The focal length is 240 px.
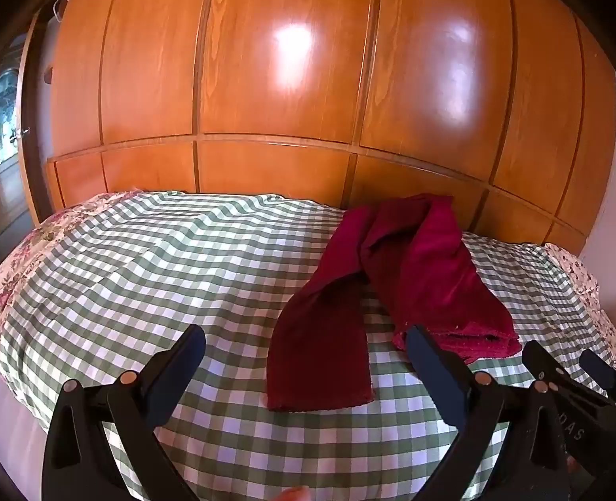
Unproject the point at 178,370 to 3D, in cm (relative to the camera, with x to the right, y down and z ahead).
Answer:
(-4.9, 4.5, 7.6)

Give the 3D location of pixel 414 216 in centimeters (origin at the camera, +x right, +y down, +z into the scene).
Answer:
(17.6, -5.6, 37.5)

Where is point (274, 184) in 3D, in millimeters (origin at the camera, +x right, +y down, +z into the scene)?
(-79, -158, 573)

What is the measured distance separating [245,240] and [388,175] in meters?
0.355

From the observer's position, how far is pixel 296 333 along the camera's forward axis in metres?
0.244

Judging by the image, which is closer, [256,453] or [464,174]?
[256,453]

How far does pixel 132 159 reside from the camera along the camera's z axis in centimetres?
53.7

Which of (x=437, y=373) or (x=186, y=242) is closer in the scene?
(x=437, y=373)

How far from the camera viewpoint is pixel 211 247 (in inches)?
14.52

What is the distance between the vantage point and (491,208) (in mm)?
520

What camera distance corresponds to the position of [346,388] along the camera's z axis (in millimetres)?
195

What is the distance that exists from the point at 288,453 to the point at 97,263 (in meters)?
0.386

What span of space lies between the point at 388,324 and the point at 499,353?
142mm

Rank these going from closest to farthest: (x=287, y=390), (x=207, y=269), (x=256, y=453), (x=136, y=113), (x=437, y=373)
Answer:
(x=437, y=373)
(x=256, y=453)
(x=287, y=390)
(x=207, y=269)
(x=136, y=113)

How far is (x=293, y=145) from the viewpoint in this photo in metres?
0.516

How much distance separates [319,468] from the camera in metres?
0.135

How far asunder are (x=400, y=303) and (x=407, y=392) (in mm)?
92

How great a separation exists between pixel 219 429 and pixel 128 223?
421 millimetres

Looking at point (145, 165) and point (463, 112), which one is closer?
point (463, 112)

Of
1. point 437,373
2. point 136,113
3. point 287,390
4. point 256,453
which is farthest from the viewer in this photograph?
point 136,113

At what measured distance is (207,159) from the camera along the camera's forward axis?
1.793 ft

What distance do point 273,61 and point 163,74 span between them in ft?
0.899

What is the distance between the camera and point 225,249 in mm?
371
